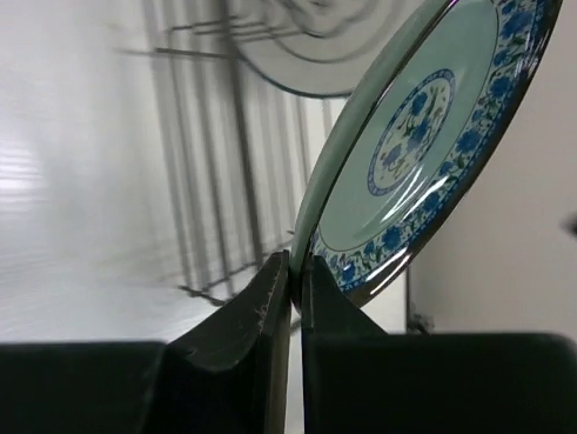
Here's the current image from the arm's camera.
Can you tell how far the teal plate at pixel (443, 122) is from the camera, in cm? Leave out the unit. 18.9
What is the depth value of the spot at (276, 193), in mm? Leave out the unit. 515
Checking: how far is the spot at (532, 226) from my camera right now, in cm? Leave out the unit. 94.6
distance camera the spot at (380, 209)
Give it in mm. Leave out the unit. 201
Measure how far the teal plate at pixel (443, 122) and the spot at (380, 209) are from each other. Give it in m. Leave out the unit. 0.046
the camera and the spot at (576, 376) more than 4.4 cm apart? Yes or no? no
